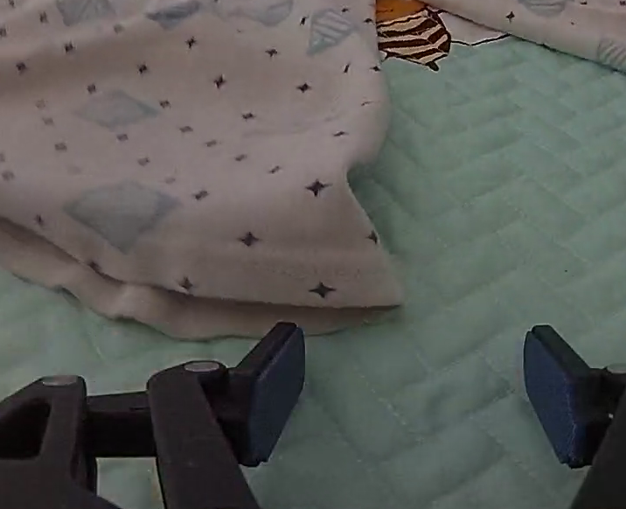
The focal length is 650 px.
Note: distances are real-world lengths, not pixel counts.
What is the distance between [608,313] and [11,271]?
18.8 cm

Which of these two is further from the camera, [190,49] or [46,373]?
[190,49]

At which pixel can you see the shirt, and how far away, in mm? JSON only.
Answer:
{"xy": [138, 103], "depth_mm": 243}

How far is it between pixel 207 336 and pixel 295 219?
0.04m

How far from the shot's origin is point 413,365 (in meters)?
0.17

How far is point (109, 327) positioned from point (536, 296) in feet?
0.41

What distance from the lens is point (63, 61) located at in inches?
9.76

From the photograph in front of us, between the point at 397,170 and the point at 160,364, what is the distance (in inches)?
4.16

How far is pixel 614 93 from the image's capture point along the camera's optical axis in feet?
0.82

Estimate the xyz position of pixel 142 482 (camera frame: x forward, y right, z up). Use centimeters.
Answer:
(14.9, -4.3, -5.5)

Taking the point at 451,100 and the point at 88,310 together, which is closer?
the point at 88,310

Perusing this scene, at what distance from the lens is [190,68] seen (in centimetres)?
25.0

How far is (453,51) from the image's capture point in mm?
282

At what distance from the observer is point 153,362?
0.578 ft

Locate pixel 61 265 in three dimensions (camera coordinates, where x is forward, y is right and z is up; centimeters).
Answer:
(19.7, -8.0, -0.5)

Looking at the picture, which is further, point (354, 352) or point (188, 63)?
point (188, 63)

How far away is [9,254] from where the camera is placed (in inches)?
7.99

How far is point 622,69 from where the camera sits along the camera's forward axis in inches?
10.13
